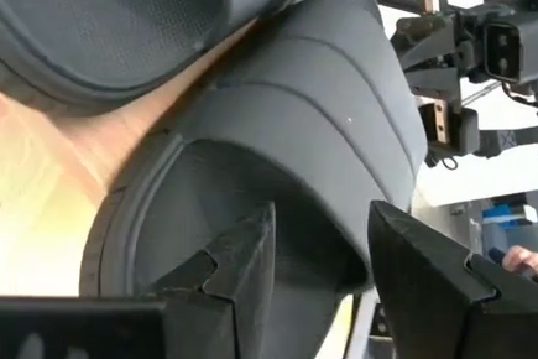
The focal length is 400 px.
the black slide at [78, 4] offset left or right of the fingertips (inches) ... left: 2.3
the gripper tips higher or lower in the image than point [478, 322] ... higher
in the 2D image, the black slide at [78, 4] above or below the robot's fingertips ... above
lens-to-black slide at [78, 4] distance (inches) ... 3.8
